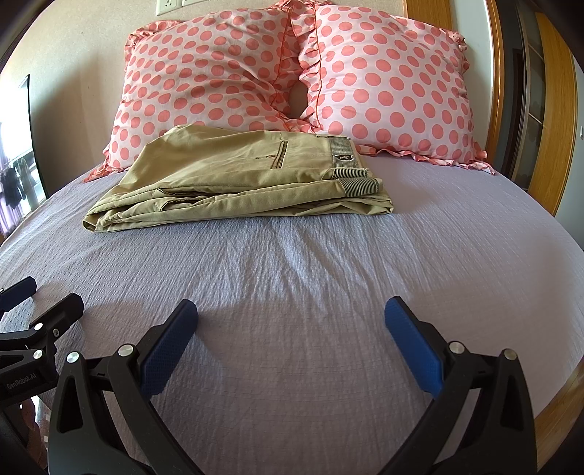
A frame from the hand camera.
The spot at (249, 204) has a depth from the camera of 18 cm.
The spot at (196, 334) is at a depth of 10 cm.
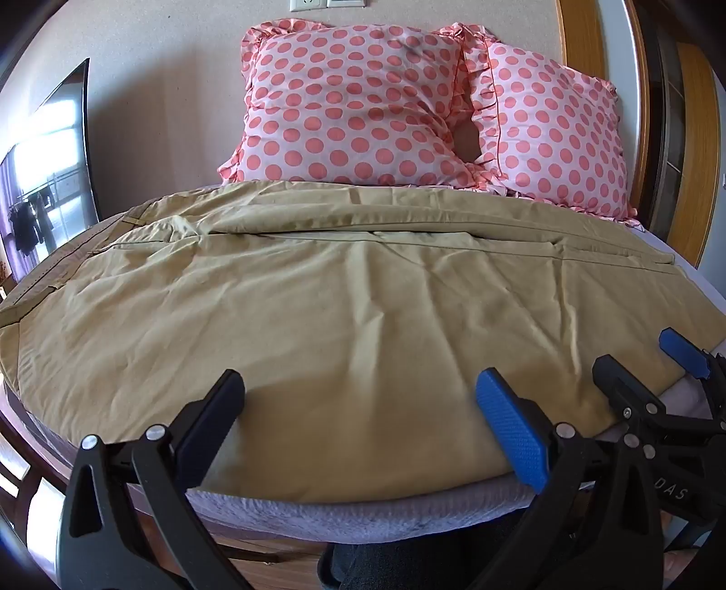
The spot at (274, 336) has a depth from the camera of 14 cm.
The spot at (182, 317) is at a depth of 15 cm.
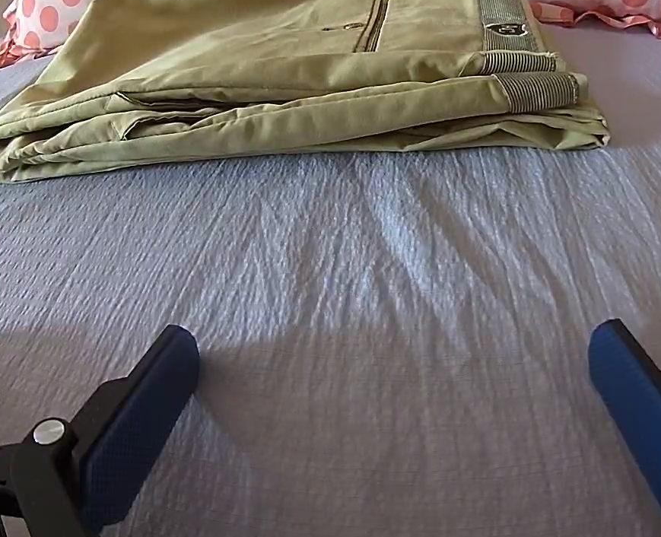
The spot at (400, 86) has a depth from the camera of 17 cm.
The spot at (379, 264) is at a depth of 14 cm.
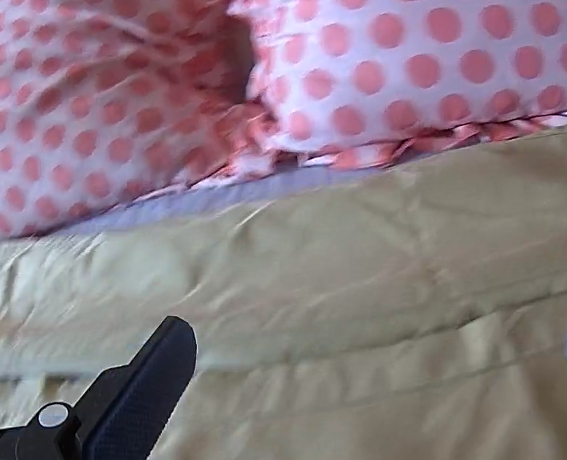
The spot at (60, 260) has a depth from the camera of 37 cm.
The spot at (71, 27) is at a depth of 43 cm.
